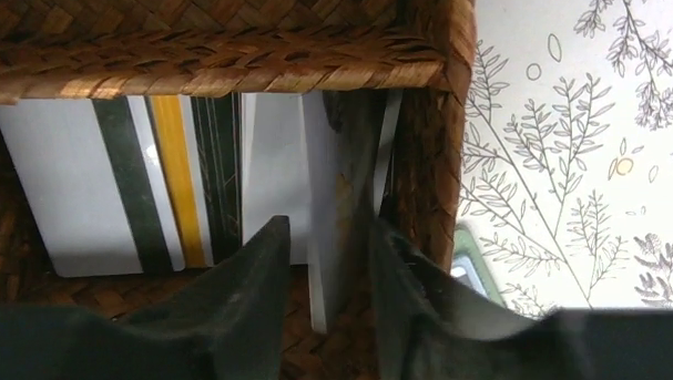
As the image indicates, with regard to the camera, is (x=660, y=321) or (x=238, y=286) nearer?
(x=660, y=321)

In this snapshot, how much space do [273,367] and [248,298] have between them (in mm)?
29

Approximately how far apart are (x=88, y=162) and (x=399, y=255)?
12.5 centimetres

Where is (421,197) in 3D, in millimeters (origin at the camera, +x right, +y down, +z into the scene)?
(23, 2, 133)

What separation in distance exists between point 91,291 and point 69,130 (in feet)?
0.205

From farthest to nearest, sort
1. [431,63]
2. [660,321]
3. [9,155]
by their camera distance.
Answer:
[9,155], [431,63], [660,321]

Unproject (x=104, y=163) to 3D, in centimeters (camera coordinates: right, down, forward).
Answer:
(-8.4, -1.0, 17.2)

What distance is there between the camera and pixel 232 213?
18.5 cm

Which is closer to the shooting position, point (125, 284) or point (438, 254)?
point (438, 254)

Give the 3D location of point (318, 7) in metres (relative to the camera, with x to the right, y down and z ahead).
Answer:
(-0.006, -0.065, 0.167)

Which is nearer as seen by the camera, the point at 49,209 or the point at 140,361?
the point at 140,361

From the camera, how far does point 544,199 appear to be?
8.25 inches

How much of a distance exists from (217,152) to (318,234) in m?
0.055

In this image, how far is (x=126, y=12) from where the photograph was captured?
165 millimetres

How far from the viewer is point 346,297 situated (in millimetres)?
165

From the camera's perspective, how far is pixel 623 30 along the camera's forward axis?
177 mm

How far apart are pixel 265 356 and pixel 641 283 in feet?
0.700

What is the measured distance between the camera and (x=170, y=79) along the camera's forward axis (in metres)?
0.105

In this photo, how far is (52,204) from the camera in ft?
0.588

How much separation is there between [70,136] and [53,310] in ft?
0.512

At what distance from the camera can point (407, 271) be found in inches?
3.82

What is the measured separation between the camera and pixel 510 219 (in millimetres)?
213

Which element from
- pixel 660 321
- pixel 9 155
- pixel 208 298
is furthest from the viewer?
pixel 9 155
